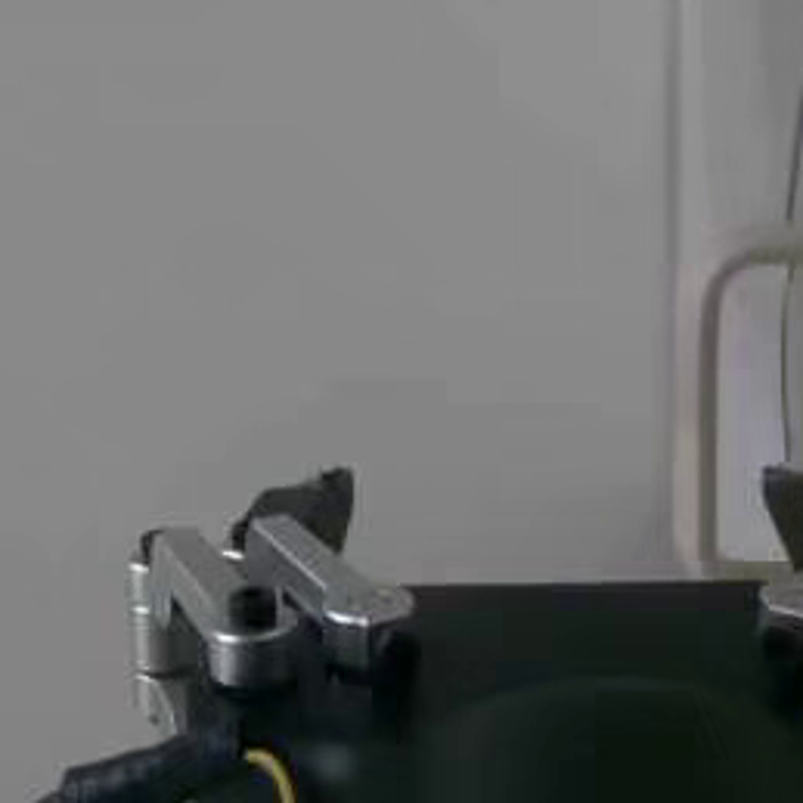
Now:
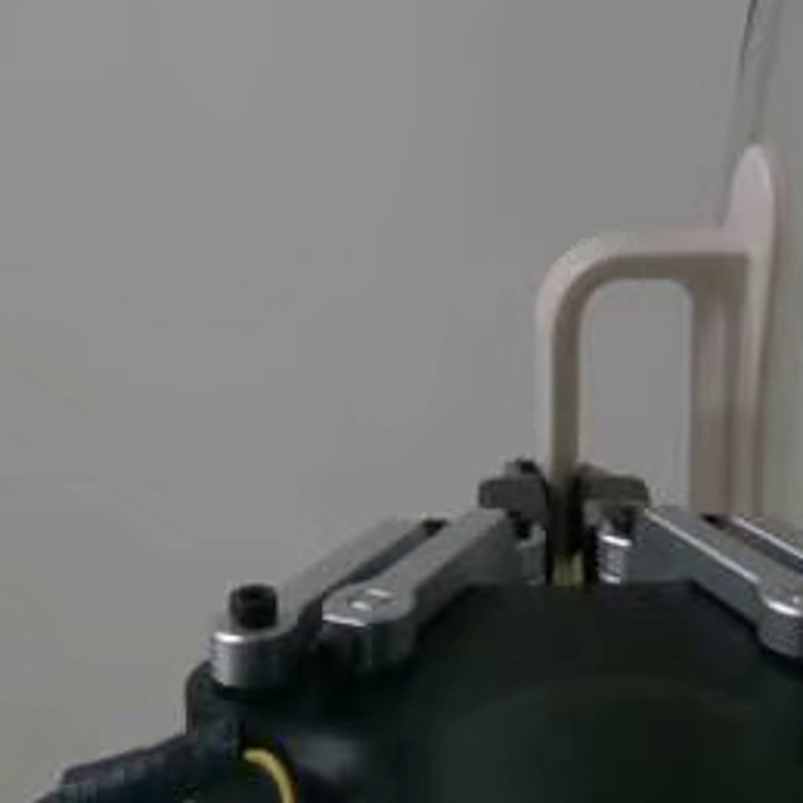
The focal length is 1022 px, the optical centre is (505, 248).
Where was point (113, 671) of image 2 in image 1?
out of view
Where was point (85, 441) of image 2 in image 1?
out of view
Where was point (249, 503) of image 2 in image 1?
out of view
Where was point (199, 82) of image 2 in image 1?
out of view
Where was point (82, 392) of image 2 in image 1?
out of view
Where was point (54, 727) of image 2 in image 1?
out of view
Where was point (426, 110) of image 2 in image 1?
out of view
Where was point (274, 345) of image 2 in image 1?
out of view
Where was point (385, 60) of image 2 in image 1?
out of view
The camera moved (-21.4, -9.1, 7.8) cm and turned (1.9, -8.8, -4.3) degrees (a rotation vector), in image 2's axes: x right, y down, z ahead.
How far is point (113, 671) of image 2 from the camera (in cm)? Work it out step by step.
In image 1: out of view, so can't triangulate
Estimated depth ≈ 64.7 cm
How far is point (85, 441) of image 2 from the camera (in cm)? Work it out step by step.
In image 1: out of view, so can't triangulate
Estimated depth ≈ 62.9 cm
